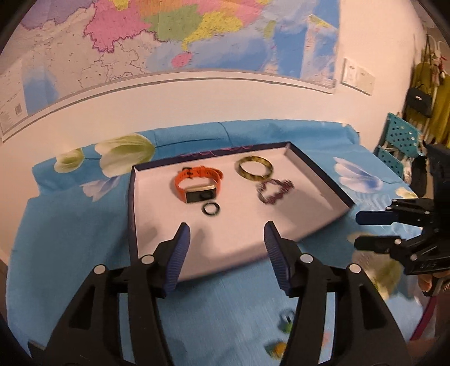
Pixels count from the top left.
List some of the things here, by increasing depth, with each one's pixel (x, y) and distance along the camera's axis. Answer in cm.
1. white tray: [234, 237], 19.5 cm
2. orange smart watch: [199, 193], 22.2 cm
3. dark red beaded bracelet: [286, 185], 26.6 cm
4. yellow patterned bangle: [243, 173], 27.7 cm

